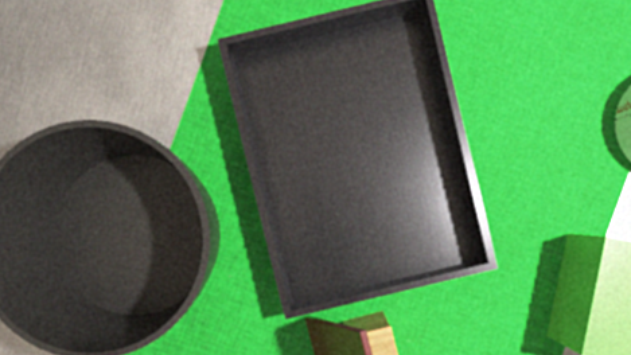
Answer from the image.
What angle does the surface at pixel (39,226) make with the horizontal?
About 81°.
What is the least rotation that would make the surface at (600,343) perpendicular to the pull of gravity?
About 0°.
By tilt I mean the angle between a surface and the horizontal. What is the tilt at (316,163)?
About 0°.
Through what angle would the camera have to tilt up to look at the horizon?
About 86°.
